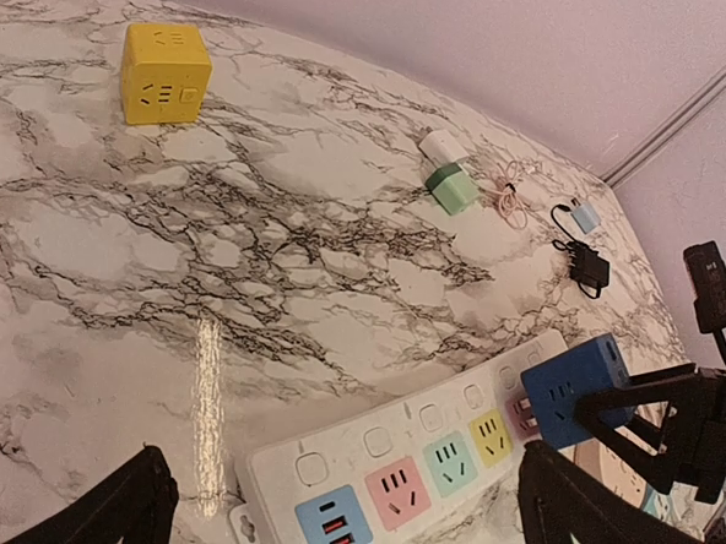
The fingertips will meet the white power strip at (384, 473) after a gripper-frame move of 2 centimetres to the right, 10 centimetres down and 7 centimetres forward.
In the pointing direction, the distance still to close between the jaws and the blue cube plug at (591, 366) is 11 centimetres.
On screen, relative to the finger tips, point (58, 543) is lower.
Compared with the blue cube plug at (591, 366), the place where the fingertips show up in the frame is lower.
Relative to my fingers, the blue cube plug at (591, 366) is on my right.
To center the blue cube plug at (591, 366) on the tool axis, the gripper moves 15 centimetres to the right and 6 centimetres down.
